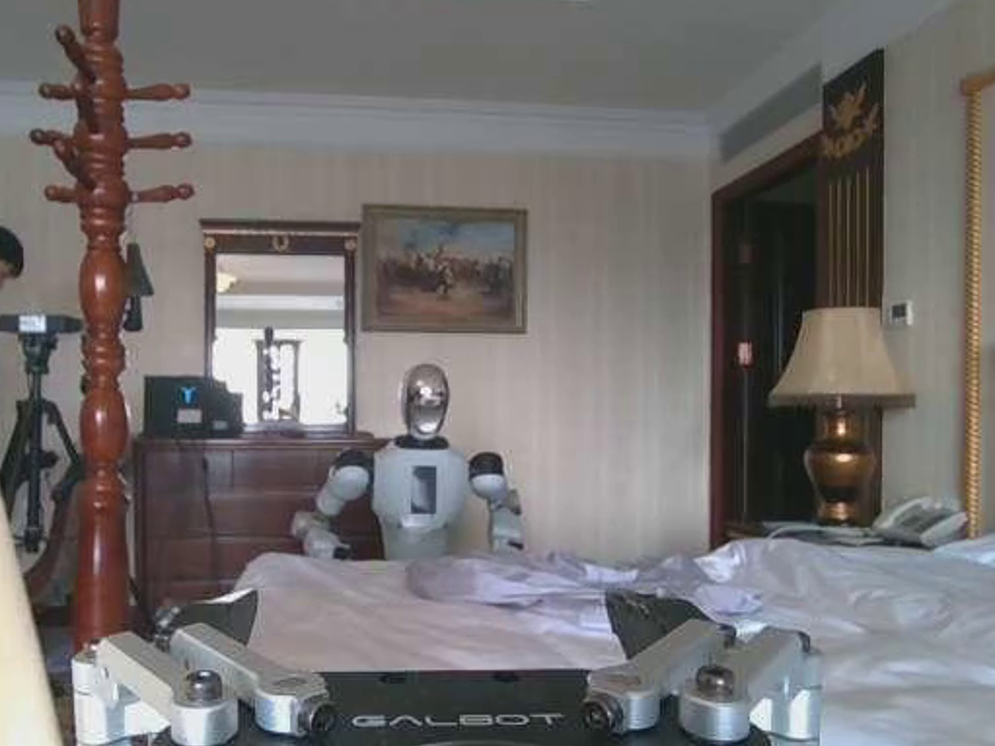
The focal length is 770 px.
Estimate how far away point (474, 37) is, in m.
3.095
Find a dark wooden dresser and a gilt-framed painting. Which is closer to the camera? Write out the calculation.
Dark wooden dresser: pixel (205, 509), depth ≈ 315.6 cm
Gilt-framed painting: pixel (442, 267), depth ≈ 373.7 cm
Compare the depths: 315.6 < 373.7
Closer: dark wooden dresser
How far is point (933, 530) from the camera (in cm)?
216.1
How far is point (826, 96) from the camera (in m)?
2.942
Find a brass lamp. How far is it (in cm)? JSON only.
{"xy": [838, 410], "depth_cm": 255.4}
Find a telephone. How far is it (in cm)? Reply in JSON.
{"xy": [920, 521], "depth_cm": 222.7}
